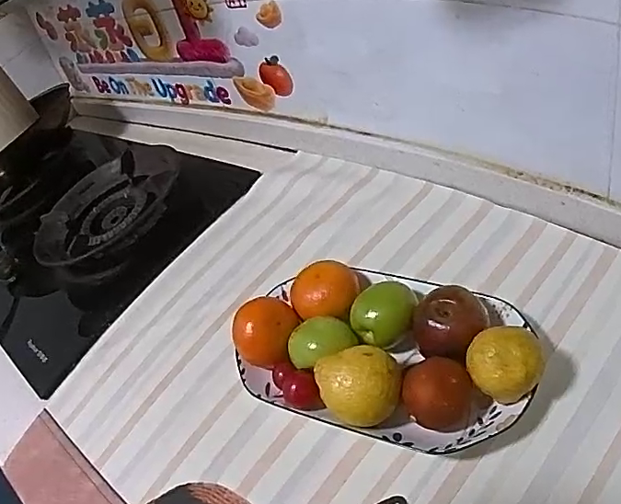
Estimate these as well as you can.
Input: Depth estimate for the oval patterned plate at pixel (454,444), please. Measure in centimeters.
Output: 39.1 cm
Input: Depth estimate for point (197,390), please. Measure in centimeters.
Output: 54.1 cm
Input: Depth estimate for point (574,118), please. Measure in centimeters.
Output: 47.0 cm
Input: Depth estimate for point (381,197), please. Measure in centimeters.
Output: 66.3 cm
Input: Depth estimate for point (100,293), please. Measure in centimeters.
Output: 71.1 cm
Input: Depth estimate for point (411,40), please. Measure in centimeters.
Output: 54.6 cm
